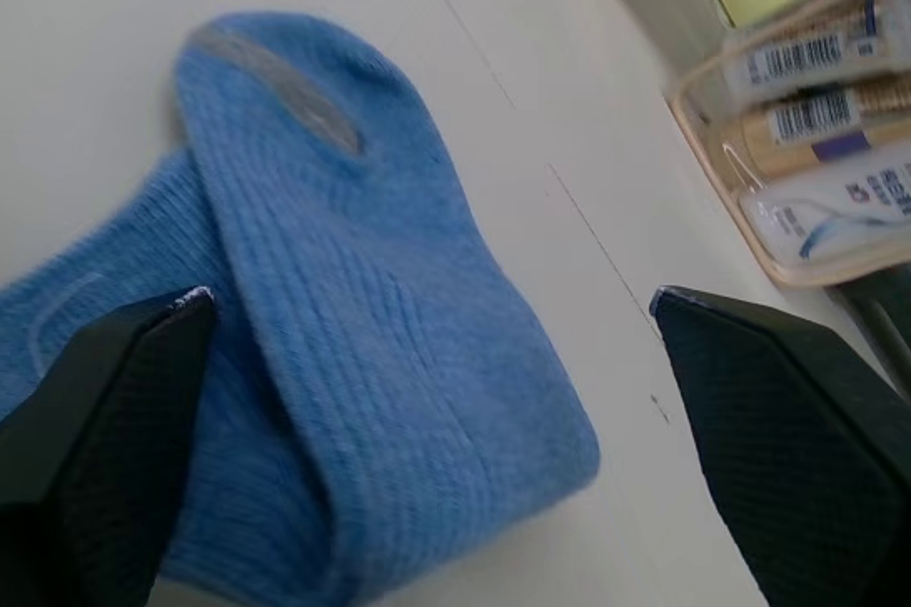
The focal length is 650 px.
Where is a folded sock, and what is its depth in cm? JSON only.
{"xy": [351, 392], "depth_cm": 8.5}
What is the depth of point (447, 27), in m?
0.203
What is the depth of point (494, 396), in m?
0.113
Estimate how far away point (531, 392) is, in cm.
12.4
